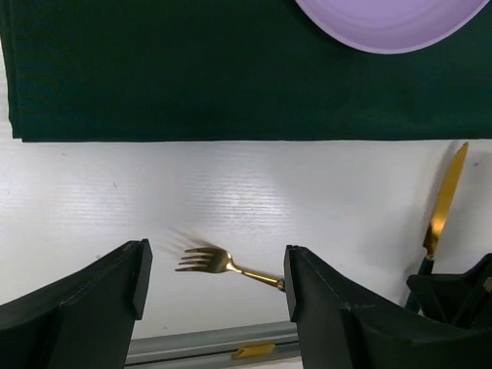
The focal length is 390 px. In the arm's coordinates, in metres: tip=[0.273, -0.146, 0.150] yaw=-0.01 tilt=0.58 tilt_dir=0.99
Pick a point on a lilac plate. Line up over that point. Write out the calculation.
Lilac plate: at (374, 11)
Going straight down, the gripper lands at: (158, 159)
Gap right in the picture ~ 0.150 m
Gap up in the picture ~ 0.097 m
Picture right, in the arm's axes = (cos(yaw), sin(yaw)) = (cos(-0.01), sin(-0.01)) = (1.000, -0.010)
Picture up, in the arm's axes = (-sin(yaw), cos(yaw)) = (0.010, 1.000)
Move = gap right * picture right + gap up * picture up = 0.150 * (1.000, -0.010) + 0.097 * (0.010, 1.000) = (0.151, 0.096) m
Goal = tip + move = (0.273, -0.146) + (0.151, 0.096) = (0.424, -0.050) m
Distance to move = sqrt(0.151**2 + 0.096**2) = 0.179 m
Lined up before the move (within 0.02 m)? 0.179 >= 0.02, so no
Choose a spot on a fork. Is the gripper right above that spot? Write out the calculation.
Fork: at (214, 260)
Going straight down, the gripper lands at: (158, 159)
Gap right in the picture ~ 0.040 m
Gap up in the picture ~ -0.091 m
Picture right, in the arm's axes = (cos(yaw), sin(yaw)) = (cos(-0.01), sin(-0.01)) = (1.000, -0.010)
Picture up, in the arm's axes = (-sin(yaw), cos(yaw)) = (0.010, 1.000)
Move = gap right * picture right + gap up * picture up = 0.040 * (1.000, -0.010) + (-0.091) * (0.010, 1.000) = (0.039, -0.091) m
Goal = tip + move = (0.273, -0.146) + (0.039, -0.091) = (0.312, -0.237) m
Distance to move = sqrt(0.039**2 + (-0.091)**2) = 0.099 m
Lined up (within 0.02 m)? 0.099 >= 0.02, so no
